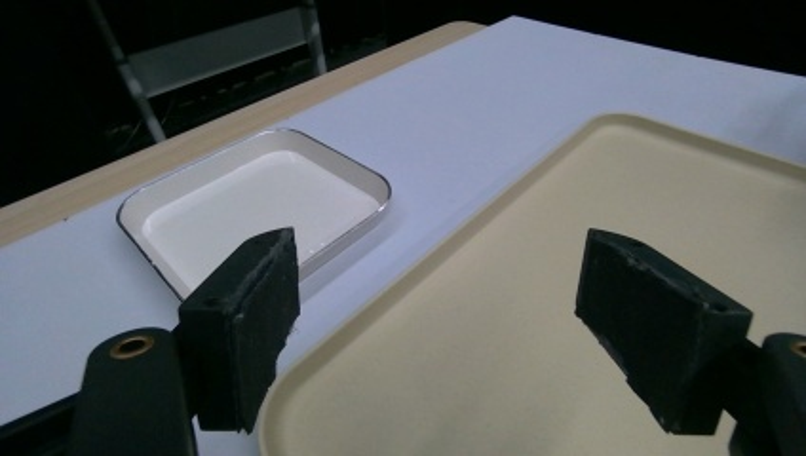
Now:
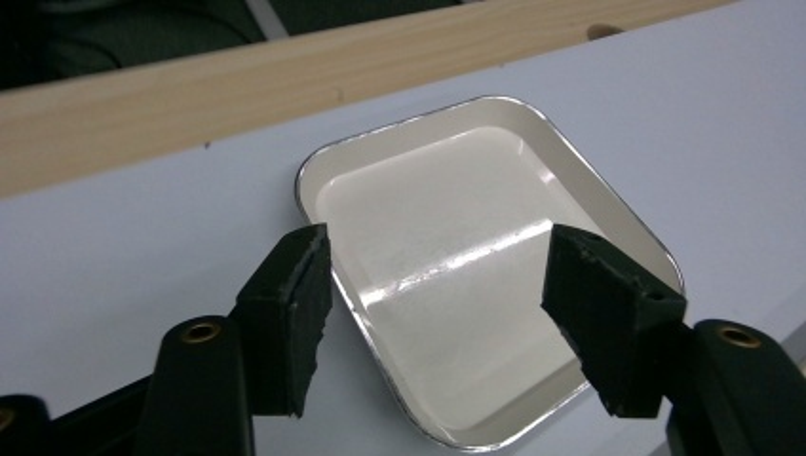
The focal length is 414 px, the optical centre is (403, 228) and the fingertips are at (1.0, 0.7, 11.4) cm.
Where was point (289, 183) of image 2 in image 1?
[114, 220]
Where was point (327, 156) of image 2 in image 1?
[147, 194]
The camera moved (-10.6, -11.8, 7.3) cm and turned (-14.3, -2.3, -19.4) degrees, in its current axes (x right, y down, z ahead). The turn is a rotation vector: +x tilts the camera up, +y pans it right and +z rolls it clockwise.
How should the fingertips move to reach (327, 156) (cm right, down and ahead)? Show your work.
Match in image 1: (147, 194)
Lens distortion: small
Without the rotation = (147, 194) rotated by (14.3, 2.3, 19.4) degrees = (195, 2)
Shift in y = 2 - 156 = -154 px
Pixels from centre = 2 - 228 = -226 px
Depth = (focal length · move down - pixels from centre · move ahead) / shift = (414 · (-11.8) - (-226) · 7.3) / (-154) = (-4885.2 - (-1649.8)) / (-154) = -3235.4 / (-154) = 21.0 cm
Right of the camera = (x - centre x) · depth / focal length = (327 - 403) · 21.0 / 414 = -3.9 cm
Down from the camera = (y - centre y) · depth / focal length = (156 - 228) · 21.0 / 414 = -3.7 cm
From the fingertips = (right, down, depth) - fingertips = (-3.9, -3.7, 21.0) - (1.0, 0.7, 11.4) = (-4.9, -4.4, 9.6) cm
Would closing now pinch that exact spot? no
